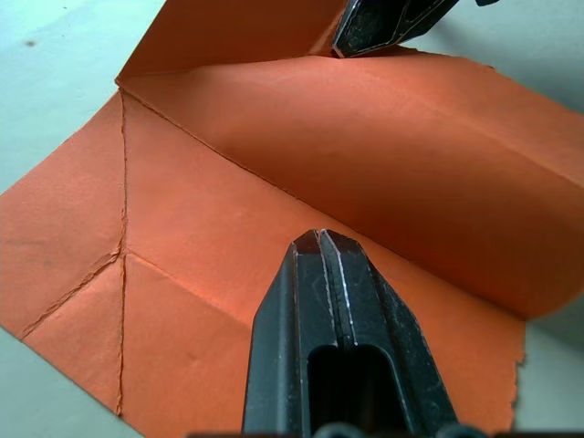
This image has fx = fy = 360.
<question>which one closer to camera, the point at (476, 44) or the point at (39, 240)?</question>
<answer>the point at (39, 240)</answer>
<question>Depth estimate for the sheet @ (274, 182), please. In inches, please.</question>
<answer>approx. 4.5 inches</answer>
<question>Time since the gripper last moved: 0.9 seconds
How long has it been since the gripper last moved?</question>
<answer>It has been 0.9 seconds since the gripper last moved.</answer>
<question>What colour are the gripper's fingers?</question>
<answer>Black</answer>
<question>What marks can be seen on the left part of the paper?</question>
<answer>Crease lines from folding</answer>
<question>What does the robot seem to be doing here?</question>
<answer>It seems to be folding or unfolding a piece of paper.</answer>
